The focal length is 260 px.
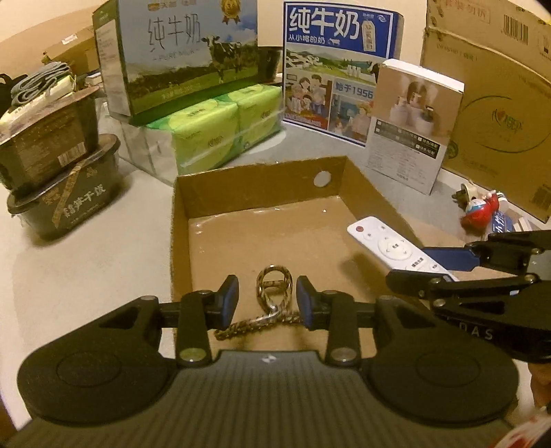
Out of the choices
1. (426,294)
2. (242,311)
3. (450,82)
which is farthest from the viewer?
(450,82)

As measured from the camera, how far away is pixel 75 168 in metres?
0.26

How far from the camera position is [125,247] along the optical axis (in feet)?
0.90

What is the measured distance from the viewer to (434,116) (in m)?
0.28

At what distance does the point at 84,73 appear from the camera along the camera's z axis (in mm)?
721

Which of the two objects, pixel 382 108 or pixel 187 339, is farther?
pixel 382 108

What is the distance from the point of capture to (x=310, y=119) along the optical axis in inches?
19.88

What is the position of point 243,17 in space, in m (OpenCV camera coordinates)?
(-0.044, -0.351, 0.349)

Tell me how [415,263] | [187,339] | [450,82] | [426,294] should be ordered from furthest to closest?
[450,82] > [415,263] > [426,294] > [187,339]

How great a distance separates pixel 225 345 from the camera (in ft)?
0.64

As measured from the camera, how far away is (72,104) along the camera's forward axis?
0.22m

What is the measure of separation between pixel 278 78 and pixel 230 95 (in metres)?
0.17

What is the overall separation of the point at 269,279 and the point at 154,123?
0.26 meters

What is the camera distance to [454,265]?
0.517 ft

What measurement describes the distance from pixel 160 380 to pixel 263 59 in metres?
0.57

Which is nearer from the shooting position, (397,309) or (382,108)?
(397,309)

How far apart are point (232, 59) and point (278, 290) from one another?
381 millimetres

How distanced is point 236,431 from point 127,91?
366 millimetres

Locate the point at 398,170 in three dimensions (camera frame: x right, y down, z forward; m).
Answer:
(0.209, -0.077, 0.372)

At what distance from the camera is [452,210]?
1.091 feet

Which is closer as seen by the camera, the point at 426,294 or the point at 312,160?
the point at 426,294

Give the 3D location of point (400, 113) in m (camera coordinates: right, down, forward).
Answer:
(0.194, -0.153, 0.320)

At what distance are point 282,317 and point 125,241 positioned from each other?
0.21 m
